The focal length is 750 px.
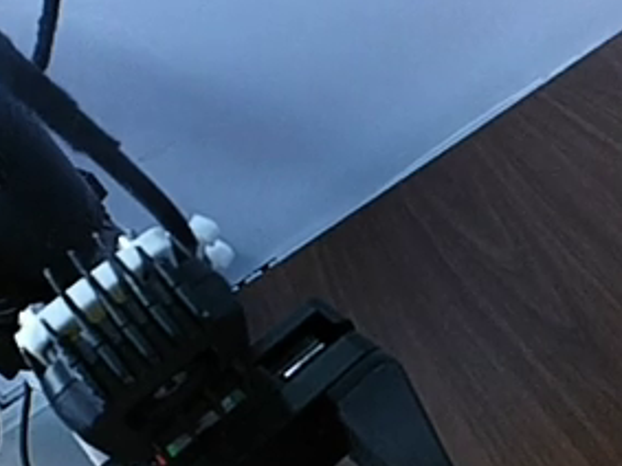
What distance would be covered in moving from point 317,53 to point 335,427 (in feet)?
1.75

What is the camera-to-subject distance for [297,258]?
716 mm

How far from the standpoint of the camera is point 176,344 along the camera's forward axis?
11.9 centimetres

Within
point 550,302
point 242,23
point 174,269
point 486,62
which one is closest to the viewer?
point 174,269

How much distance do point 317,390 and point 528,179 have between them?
49.0cm

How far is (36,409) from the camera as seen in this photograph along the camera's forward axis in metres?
0.77

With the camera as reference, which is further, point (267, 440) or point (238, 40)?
point (238, 40)

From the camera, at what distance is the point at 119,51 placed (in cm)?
62.1

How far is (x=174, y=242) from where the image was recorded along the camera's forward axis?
0.411 feet

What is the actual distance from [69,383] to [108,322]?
0.01 metres

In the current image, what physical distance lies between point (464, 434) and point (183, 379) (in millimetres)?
408

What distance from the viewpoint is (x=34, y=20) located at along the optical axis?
583 mm

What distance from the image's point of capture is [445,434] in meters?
0.51

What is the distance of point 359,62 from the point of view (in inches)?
27.21

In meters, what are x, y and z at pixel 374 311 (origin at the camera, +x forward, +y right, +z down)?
(0.619, 0.053, 0.065)

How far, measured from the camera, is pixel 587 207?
22.47 inches

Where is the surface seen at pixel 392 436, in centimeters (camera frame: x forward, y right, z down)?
(17.0, 1.8, 4.8)

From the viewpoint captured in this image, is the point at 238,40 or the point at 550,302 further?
the point at 238,40

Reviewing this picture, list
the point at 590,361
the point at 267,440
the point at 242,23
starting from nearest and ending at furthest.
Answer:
the point at 267,440
the point at 590,361
the point at 242,23

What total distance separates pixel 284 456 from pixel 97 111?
1.715ft

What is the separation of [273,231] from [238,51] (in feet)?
0.64

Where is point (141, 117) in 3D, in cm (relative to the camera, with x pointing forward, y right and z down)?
(65.9, -15.4, -10.2)

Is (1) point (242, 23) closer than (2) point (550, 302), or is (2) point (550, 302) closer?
(2) point (550, 302)
